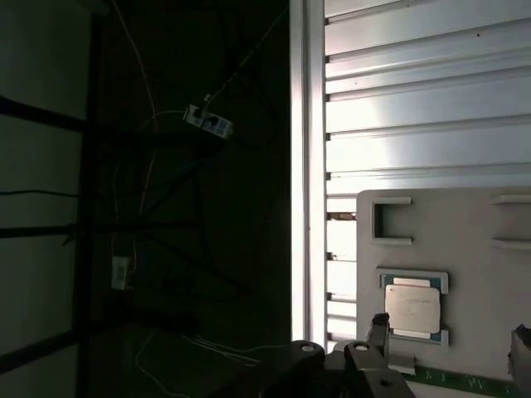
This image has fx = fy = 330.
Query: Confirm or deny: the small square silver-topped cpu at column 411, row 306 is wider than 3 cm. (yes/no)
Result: Yes
